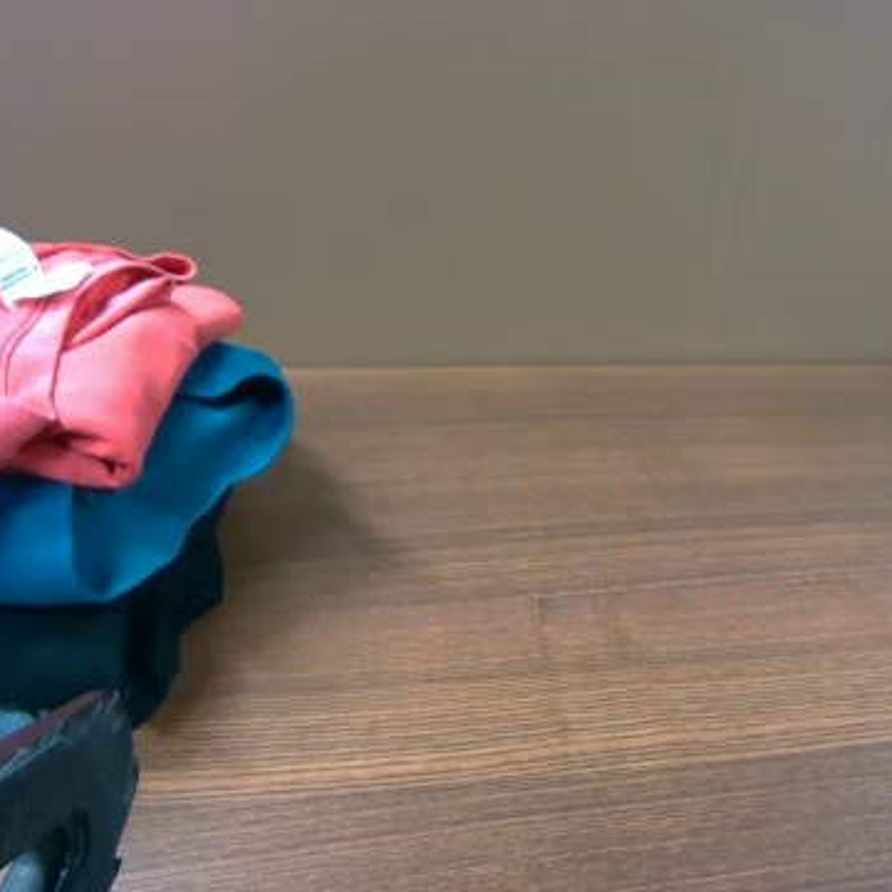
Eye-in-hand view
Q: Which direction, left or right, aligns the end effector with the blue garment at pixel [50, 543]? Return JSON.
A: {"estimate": "left"}
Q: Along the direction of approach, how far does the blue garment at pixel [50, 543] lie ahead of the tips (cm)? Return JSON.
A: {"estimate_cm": 15.1}
